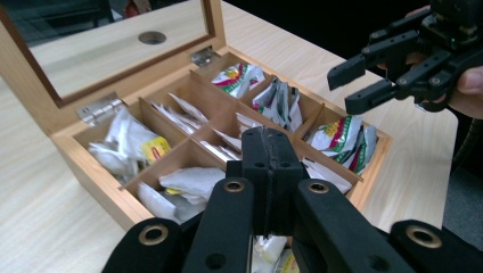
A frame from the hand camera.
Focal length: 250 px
Comparing the box at pixel x=158, y=54 with the lid at pixel x=66, y=69, the nearer to the camera is the lid.
The true width of the metal hinge at pixel x=99, y=110 is 0.7 inches.
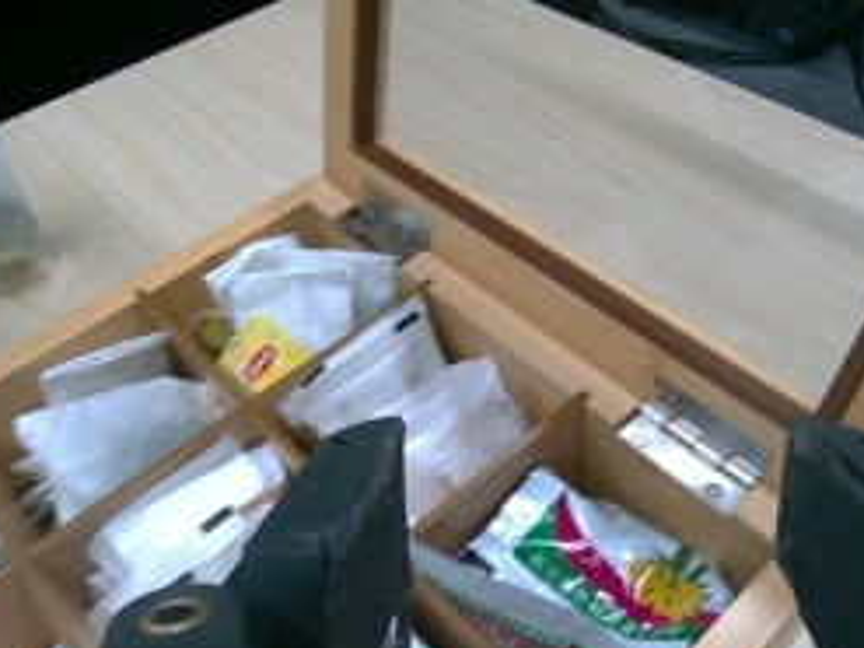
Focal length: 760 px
Comparing the metal hinge at pixel x=704, y=453 with the lid at pixel x=830, y=278, the nearer to the camera is the lid.
